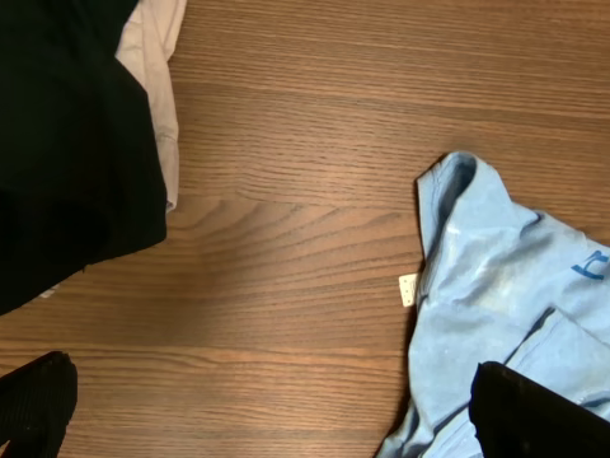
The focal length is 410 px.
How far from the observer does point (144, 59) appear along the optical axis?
0.784 feet

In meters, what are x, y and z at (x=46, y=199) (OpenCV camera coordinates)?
(-0.119, -0.014, 0.182)

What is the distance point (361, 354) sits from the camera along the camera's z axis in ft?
1.177

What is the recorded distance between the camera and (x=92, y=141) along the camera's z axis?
19.6 centimetres

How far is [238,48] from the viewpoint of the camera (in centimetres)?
32.2

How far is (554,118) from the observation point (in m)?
0.371

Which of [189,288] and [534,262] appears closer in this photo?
[189,288]

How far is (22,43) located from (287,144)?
0.194 metres

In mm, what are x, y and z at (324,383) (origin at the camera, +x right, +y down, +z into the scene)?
(16, 133, 355)

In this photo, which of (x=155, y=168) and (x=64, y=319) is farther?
(x=64, y=319)

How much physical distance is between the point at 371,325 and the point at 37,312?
10.73 inches

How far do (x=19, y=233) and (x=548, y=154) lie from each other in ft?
1.314

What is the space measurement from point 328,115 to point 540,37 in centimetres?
19.7

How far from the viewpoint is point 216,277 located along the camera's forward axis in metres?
0.332

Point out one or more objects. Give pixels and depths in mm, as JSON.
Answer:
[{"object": "beige garment", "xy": [160, 76], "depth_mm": 248}]

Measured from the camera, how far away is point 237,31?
0.321m

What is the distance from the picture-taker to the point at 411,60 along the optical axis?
346 mm
